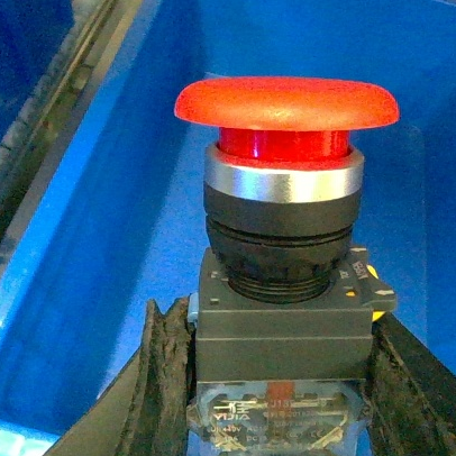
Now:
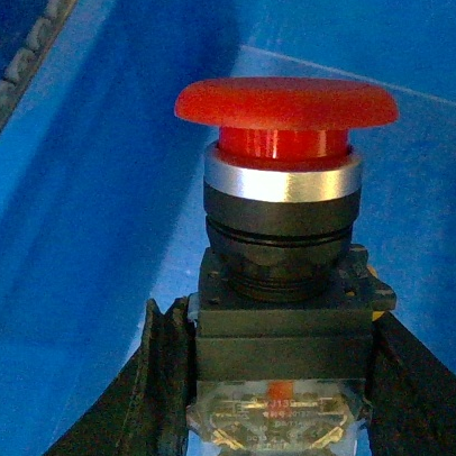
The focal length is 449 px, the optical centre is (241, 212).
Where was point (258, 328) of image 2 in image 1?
moved
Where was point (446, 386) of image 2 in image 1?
on the gripper
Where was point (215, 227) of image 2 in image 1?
on the gripper
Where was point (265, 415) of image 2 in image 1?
moved
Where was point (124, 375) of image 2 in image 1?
on the gripper
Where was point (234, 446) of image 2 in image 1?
moved
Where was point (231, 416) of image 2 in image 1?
moved
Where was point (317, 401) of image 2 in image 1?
moved
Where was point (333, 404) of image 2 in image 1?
moved
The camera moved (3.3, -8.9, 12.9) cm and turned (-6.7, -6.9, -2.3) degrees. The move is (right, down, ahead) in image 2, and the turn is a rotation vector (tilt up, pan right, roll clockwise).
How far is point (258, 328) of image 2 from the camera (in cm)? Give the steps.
Match in image 1: it moved, so can't triangulate
Depth ≈ 8.3 cm
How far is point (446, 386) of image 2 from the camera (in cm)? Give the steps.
Match in image 1: it moves with the camera, so can't triangulate
Depth ≈ 7.3 cm
